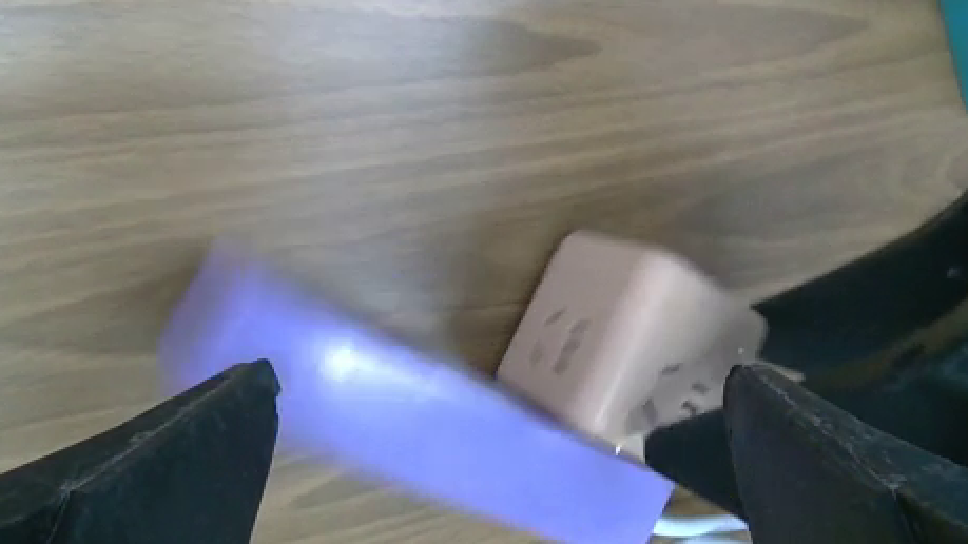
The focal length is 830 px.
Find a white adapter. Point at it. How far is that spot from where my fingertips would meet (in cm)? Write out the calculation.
Where the fingertips would meet: at (500, 380), depth ≈ 14.9 cm
White adapter: at (627, 342), depth ≈ 23.5 cm
Ahead = object depth - fingertip depth = 23.5 - 14.9 = 8.6 cm
Right of the fingertips ≈ 3.3 cm
Down from the fingertips ≈ -0.1 cm
Distance = √(ahead² + right² + down²) = √(8.6² + 3.3² + (-0.1)²) = 9.2 cm
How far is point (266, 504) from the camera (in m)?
0.25
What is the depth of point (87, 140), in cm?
20.9
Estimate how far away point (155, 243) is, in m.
0.22
